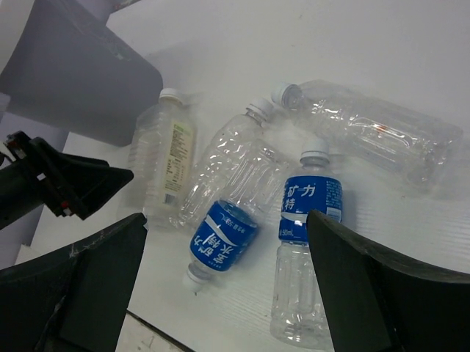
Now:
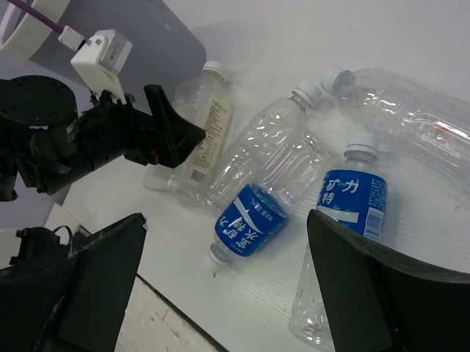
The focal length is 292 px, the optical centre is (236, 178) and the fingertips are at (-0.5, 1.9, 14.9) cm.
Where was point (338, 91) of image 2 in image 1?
[287, 103]
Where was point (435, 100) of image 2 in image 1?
[370, 105]
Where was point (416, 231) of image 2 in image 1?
[372, 223]
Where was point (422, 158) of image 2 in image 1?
[366, 157]
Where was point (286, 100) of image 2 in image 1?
[241, 116]
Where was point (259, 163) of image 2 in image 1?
[225, 178]
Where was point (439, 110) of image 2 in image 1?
[373, 114]
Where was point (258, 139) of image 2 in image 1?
[221, 156]
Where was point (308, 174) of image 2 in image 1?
[271, 184]
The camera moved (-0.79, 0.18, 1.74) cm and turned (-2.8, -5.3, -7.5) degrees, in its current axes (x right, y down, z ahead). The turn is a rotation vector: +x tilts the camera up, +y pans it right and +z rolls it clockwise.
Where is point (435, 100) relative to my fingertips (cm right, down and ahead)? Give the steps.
Same point in image 1: (370, 105)
Lens distortion: small, but the parallax is too slight for a reliable depth
Depth by eye ≈ 24.7 cm
Right of the camera ≈ 17.2 cm
Down from the camera ≈ -6.7 cm
From the fingertips = (right, down, depth) - fingertips = (17.2, -6.7, 24.7) - (-0.5, 1.9, 14.9) = (17.7, -8.6, 9.8) cm
Between the fingers? no
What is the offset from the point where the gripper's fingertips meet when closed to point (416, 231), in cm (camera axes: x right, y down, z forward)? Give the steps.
Same point in image 1: (372, 223)
Lens distortion: small, but the parallax is too slight for a reliable depth
Depth by eye ≈ 27.3 cm
Right of the camera ≈ 17.1 cm
Down from the camera ≈ 5.1 cm
From the fingertips = (right, down, depth) - fingertips = (17.1, 5.1, 27.3) - (-0.5, 1.9, 14.9) = (17.6, 3.2, 12.4) cm
Between the fingers? no
